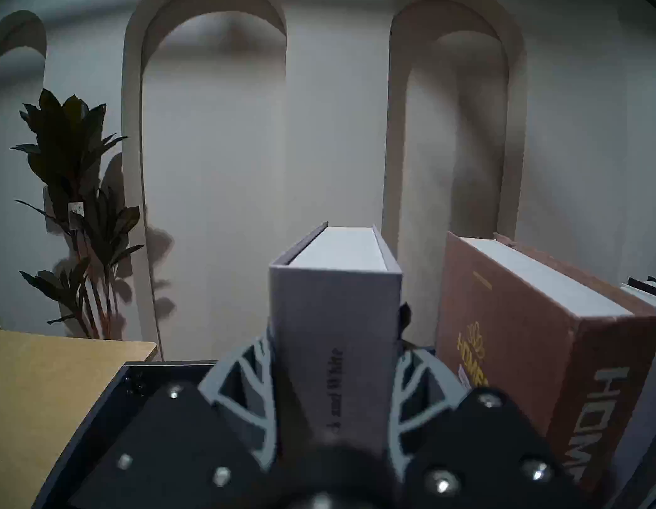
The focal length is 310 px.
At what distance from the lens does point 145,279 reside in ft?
5.395

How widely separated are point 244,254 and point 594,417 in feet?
5.691

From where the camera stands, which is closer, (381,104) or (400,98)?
(381,104)

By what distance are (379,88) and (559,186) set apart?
117.7 centimetres

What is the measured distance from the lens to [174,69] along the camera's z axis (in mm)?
1472

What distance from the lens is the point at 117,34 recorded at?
1230mm

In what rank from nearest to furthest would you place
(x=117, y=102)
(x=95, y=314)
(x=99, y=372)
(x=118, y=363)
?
(x=99, y=372)
(x=118, y=363)
(x=117, y=102)
(x=95, y=314)

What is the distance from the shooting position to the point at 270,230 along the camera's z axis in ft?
5.608

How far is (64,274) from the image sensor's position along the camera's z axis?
1362 millimetres

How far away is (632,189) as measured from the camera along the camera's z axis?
73.12 inches

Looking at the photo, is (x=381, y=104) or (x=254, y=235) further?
(x=254, y=235)

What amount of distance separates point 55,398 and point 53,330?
5.824 ft

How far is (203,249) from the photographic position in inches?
67.11

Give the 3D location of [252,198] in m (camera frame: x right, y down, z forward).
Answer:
(-0.418, -0.308, 1.660)

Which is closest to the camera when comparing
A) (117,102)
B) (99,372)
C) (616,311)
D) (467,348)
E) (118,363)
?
(616,311)

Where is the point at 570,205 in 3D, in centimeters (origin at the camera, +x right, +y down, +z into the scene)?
(143.7, -29.2, 163.1)

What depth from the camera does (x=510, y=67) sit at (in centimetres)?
157.4

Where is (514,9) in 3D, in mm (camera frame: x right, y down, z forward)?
(1006, -1329, 1354)

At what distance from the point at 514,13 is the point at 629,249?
1937mm

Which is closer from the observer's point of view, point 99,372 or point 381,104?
point 99,372

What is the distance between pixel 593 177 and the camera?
1.608 m

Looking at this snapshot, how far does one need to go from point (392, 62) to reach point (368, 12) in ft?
1.025

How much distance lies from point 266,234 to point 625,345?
5.553 ft
